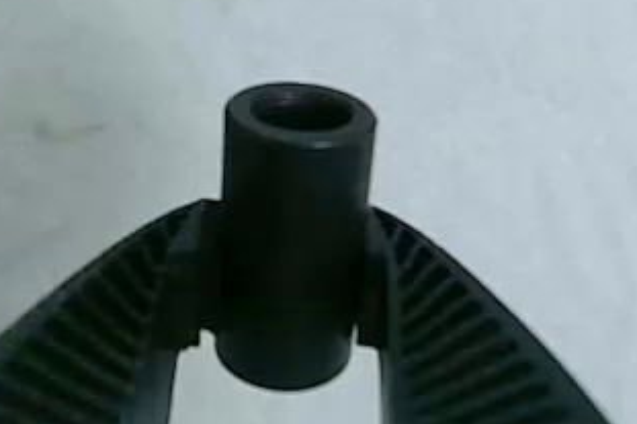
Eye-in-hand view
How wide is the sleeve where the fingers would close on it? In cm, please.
1.9
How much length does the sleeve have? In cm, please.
4.3
